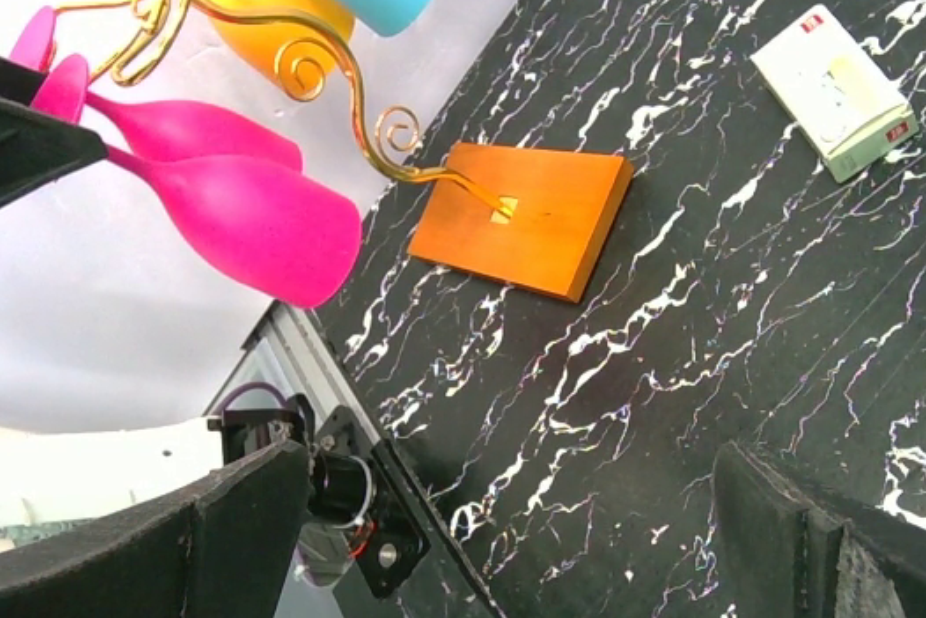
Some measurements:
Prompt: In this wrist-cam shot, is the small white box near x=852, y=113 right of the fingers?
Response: Yes

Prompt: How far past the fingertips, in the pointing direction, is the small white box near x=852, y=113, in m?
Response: 0.30 m

